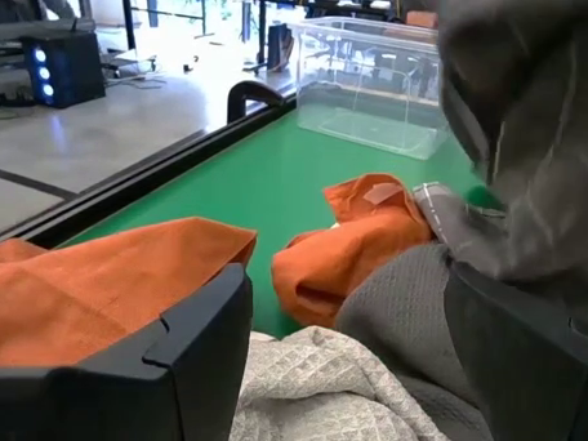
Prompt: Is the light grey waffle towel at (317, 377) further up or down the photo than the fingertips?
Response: In the photo, the light grey waffle towel at (317, 377) appears further down.

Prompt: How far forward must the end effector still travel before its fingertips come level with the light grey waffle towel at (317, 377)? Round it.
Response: Something like 7 centimeters.

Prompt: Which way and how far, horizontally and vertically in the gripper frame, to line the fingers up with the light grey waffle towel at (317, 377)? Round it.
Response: Move 1 centimeter to the left and 9 centimeters down.

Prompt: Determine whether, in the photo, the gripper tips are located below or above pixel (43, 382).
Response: The gripper tips appear above pixel (43, 382) in the photo.

